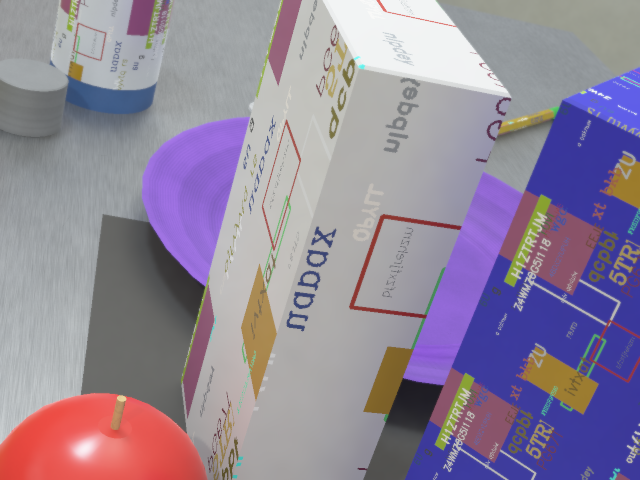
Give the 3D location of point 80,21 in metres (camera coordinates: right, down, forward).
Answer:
(-0.130, -0.118, 0.578)

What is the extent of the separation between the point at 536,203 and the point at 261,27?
58.0 centimetres

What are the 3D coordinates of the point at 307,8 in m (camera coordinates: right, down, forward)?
(-0.004, -0.066, 0.306)

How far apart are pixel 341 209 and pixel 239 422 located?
81mm

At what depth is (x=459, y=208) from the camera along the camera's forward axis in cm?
27.9

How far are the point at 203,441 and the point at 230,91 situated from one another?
1.172ft

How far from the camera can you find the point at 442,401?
27.7cm

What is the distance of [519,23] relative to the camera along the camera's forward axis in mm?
1011

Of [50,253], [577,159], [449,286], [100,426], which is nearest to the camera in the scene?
[577,159]

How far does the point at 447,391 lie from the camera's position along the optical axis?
0.904ft

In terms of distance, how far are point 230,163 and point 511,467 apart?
31.9cm

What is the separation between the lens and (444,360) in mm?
457

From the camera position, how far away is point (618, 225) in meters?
0.237

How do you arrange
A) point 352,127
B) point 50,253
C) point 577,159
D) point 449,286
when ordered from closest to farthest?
1. point 577,159
2. point 352,127
3. point 50,253
4. point 449,286

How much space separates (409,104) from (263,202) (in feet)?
0.258

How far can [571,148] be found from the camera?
239 millimetres

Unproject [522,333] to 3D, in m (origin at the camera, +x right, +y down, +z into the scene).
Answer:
(0.049, 0.023, 0.258)

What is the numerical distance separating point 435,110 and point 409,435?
0.641 feet

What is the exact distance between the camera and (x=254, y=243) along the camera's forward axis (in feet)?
1.077

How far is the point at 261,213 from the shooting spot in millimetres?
325

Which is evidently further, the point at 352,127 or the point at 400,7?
the point at 400,7

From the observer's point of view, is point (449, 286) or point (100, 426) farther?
point (449, 286)

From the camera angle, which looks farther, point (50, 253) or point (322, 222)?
point (50, 253)
